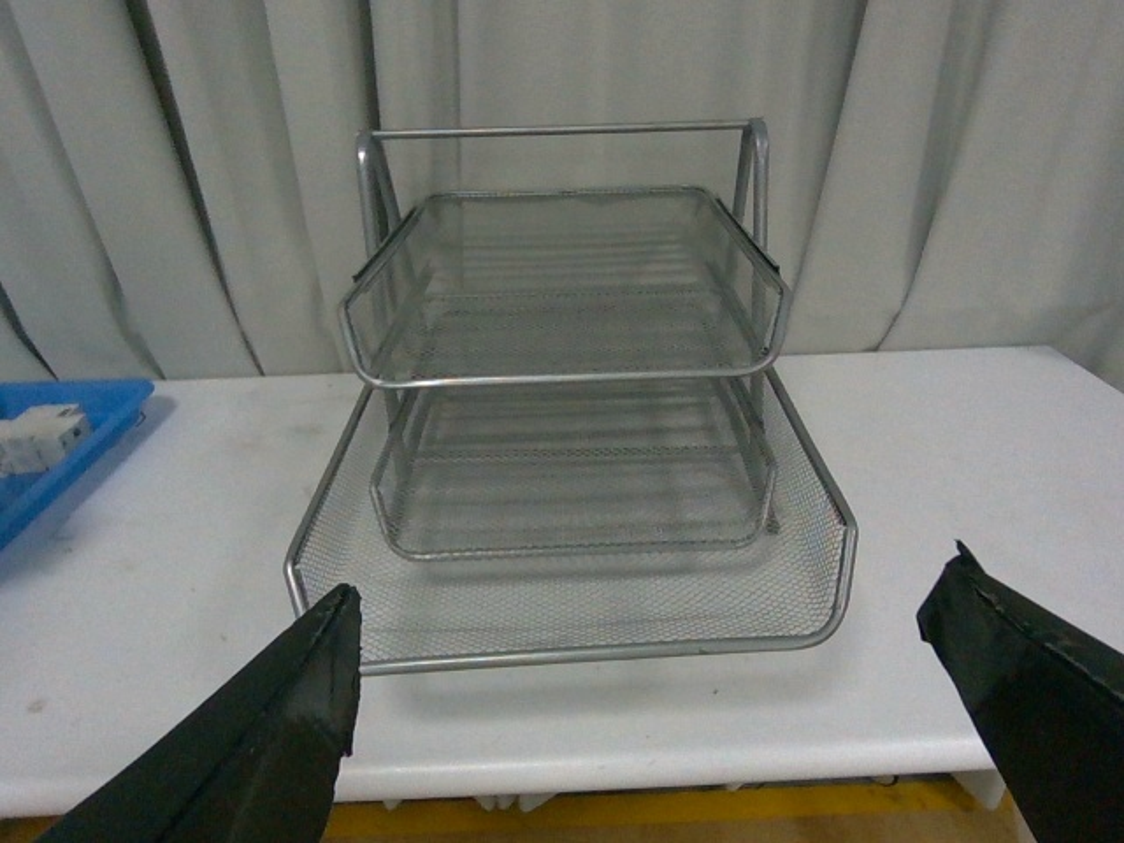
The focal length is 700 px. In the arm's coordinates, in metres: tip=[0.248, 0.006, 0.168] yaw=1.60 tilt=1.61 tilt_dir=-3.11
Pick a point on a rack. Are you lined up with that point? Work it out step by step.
Rack: pixel (564, 376)
Where the gripper would land, going straight down: below the image
Error right in the image ~ -0.012 m
Error up in the image ~ 0.287 m
Image right, in the arm's axes = (cos(yaw), sin(yaw)) = (cos(1.60), sin(1.60)) = (-0.029, 1.000)
Image up, in the arm's axes = (-sin(yaw), cos(yaw)) = (-1.000, -0.029)
Move = error right * image right + error up * image up = -0.012 * (-0.029, 1.000) + 0.287 * (-1.000, -0.029) = (-0.287, -0.020) m
Goal = tip + move = (0.248, 0.006) + (-0.287, -0.020) = (-0.039, -0.014) m
Distance to move = sqrt((-0.287)**2 + (-0.020)**2) = 0.288 m
Lined up (within 0.02 m)? 0.288 >= 0.02, so no
